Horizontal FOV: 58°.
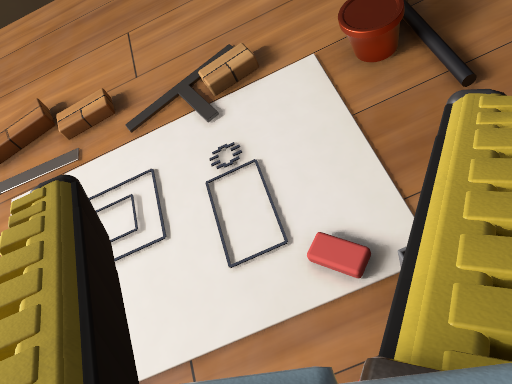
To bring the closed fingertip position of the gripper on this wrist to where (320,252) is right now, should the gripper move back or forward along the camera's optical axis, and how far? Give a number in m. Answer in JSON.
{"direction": "forward", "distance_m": 0.267}

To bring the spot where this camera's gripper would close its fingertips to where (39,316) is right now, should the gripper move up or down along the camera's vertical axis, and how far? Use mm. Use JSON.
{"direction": "down", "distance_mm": 29}

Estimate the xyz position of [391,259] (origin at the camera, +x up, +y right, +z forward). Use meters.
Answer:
(-0.058, 0.117, 0.398)

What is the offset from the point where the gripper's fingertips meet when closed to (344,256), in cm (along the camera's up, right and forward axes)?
(-6.1, 7.5, 25.8)

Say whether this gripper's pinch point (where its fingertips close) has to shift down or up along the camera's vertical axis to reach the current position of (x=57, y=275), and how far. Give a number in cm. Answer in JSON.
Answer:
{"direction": "down", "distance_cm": 2.3}

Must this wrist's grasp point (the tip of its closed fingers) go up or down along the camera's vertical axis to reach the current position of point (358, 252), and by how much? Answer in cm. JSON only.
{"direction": "down", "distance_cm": 5.7}

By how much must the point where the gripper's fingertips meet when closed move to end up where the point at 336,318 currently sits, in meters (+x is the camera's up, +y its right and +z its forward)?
(-0.112, 0.067, 0.249)

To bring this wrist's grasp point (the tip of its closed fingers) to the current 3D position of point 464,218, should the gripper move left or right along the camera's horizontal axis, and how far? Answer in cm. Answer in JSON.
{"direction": "right", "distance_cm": 3.6}

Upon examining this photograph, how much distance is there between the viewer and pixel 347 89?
1.709 ft

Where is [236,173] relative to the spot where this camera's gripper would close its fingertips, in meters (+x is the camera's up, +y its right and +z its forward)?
(0.015, -0.023, 0.366)

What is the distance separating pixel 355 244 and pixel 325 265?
0.106ft

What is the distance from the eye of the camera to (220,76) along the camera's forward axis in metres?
0.573

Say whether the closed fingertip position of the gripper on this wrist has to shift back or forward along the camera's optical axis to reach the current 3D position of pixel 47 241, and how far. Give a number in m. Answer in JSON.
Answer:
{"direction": "back", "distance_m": 0.031}

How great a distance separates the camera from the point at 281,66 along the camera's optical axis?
1.896 feet

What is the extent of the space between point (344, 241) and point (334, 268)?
0.084 ft

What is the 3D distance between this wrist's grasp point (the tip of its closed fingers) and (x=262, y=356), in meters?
0.292

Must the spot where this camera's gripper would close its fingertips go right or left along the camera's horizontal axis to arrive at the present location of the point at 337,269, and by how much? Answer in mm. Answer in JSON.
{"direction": "right", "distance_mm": 70}

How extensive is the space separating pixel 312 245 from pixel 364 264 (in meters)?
0.049

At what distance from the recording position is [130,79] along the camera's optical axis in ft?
2.200

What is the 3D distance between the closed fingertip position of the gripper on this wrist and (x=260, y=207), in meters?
0.332
